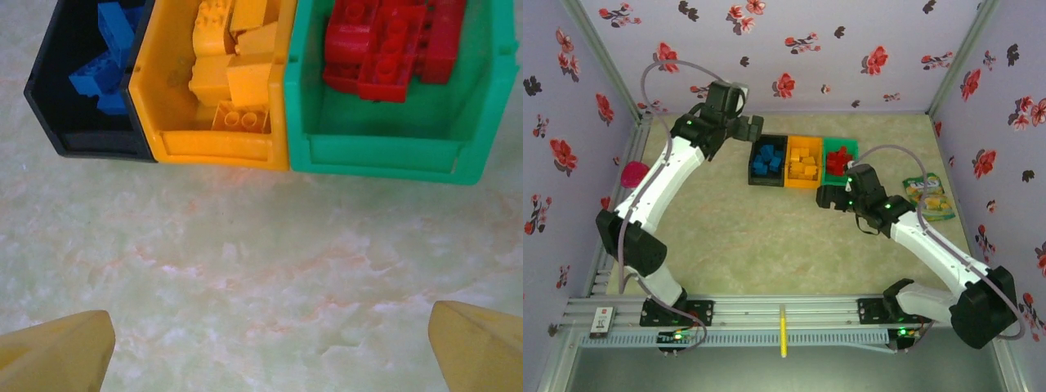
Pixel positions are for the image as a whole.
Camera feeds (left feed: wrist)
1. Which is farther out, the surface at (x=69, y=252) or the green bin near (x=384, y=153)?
surface at (x=69, y=252)
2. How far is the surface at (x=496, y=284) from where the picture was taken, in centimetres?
20.2
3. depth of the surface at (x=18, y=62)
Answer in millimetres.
435
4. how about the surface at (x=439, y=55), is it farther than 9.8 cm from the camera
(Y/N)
Y.
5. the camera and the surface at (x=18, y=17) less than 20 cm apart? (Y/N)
N.
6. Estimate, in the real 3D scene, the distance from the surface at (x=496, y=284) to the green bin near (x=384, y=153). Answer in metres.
0.111
